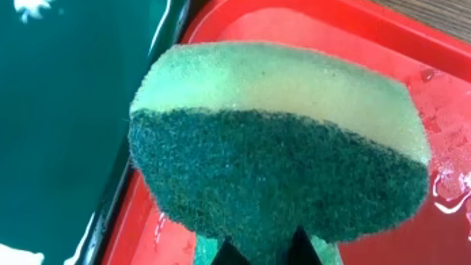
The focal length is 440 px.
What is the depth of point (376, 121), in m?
0.081
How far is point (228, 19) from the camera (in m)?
0.200
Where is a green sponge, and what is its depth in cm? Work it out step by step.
Pixel: (278, 146)
Endpoints: (161, 206), (387, 79)
Span in the image = sqrt((387 - 161)^2 + (206 - 79)^2) = 259 px
Real span: about 5.0 cm
Depth = focal length * real span / span in the image = 440 * 5.0 / 259 = 8.5 cm
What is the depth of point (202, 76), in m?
0.080
